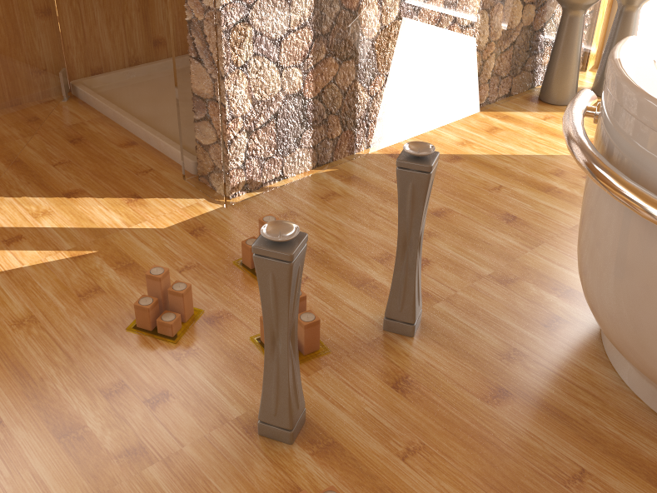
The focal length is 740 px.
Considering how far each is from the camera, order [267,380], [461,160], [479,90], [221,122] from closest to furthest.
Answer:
1. [267,380]
2. [221,122]
3. [461,160]
4. [479,90]

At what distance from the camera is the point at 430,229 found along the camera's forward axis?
2.22 m

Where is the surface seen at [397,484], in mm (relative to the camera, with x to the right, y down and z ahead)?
(130, 451, 1425)

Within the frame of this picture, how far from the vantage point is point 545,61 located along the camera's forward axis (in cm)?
316

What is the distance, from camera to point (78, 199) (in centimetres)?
232

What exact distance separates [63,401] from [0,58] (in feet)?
4.36

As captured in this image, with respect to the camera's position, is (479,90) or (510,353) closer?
(510,353)

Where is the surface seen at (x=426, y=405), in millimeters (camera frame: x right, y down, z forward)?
(209, 340, 1601)

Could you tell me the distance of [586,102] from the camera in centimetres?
156

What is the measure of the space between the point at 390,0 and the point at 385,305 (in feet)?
3.52

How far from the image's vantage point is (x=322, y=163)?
251 centimetres

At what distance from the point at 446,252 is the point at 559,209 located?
464 mm

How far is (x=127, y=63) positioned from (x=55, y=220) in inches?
49.6

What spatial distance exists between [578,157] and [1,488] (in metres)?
1.24

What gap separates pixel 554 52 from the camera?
3.00 m

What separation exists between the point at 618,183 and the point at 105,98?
87.3 inches

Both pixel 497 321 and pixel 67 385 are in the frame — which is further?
pixel 497 321

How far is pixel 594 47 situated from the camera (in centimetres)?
338

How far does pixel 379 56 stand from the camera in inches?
97.3

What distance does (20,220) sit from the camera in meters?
2.20

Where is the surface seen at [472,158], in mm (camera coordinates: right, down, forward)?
(508, -311, 2632)

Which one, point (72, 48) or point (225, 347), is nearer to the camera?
point (225, 347)

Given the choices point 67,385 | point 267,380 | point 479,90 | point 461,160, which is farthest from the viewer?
point 479,90
